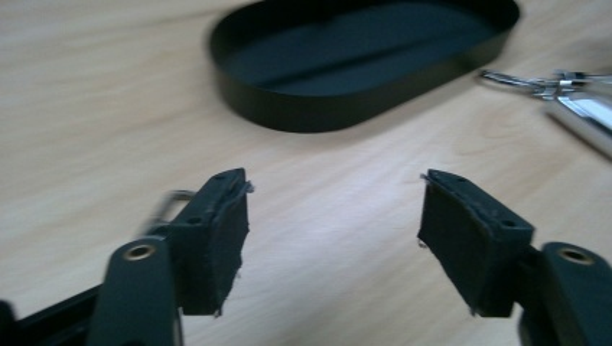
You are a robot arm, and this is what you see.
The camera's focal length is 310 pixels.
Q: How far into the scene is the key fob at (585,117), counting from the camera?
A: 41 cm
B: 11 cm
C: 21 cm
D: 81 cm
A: C
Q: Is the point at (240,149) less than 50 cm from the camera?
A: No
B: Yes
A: B
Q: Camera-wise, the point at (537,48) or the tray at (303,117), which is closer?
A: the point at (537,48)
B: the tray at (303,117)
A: B
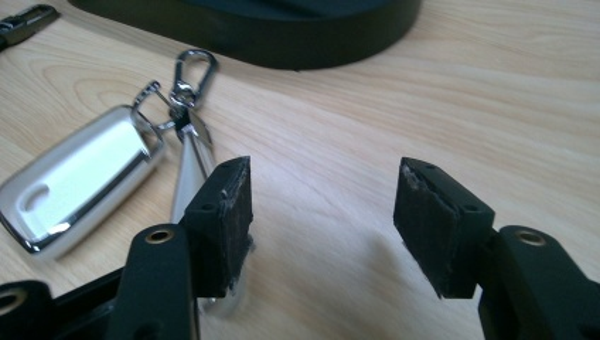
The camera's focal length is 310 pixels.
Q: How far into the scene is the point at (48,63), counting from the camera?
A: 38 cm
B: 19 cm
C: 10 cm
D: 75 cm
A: B
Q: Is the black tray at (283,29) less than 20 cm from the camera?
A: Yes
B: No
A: A
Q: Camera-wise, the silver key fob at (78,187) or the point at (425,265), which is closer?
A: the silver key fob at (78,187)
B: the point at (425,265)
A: B
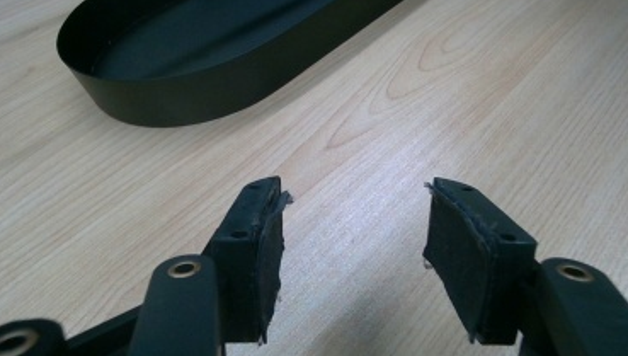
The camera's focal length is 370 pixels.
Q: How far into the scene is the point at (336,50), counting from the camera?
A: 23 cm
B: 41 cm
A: A
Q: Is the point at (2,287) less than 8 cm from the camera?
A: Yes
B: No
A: B
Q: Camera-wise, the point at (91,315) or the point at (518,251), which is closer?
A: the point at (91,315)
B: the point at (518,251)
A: B
